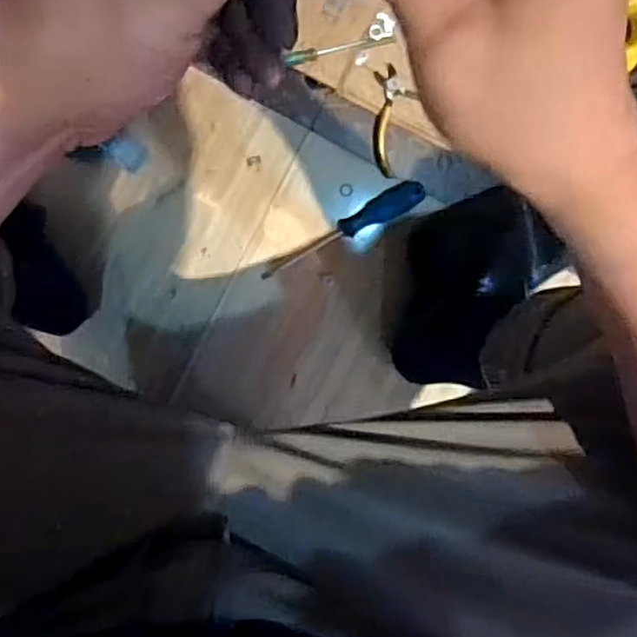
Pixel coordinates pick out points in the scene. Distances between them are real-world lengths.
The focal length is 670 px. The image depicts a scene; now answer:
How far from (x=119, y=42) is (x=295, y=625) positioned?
288mm

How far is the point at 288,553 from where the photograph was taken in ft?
1.313

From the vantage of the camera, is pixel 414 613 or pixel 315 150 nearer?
pixel 414 613

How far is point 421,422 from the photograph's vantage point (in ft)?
1.345

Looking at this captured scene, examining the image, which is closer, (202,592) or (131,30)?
(131,30)

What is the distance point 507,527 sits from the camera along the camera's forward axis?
382mm

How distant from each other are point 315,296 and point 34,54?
1.908 feet

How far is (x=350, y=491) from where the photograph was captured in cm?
40.3

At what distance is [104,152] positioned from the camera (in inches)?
26.96

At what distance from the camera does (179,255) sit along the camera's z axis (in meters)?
0.727

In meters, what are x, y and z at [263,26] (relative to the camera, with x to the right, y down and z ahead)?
(-0.020, -0.107, 0.232)

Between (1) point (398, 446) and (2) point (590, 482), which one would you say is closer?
(2) point (590, 482)

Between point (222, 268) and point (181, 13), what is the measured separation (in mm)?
544

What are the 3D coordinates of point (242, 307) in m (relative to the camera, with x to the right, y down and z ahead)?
(-0.087, -0.014, 0.742)

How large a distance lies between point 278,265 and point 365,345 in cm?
13.5

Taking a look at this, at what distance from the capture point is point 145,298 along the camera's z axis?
73.0cm

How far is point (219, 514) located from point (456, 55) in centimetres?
29.3

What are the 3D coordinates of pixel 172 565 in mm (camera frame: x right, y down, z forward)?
(-78, 128, 364)

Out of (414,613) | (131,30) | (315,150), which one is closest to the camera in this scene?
(131,30)

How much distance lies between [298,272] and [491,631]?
435mm

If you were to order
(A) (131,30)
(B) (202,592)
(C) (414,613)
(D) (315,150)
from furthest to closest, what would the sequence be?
(D) (315,150), (C) (414,613), (B) (202,592), (A) (131,30)

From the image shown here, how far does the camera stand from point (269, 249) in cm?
73.8

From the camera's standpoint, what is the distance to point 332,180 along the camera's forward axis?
0.737 m
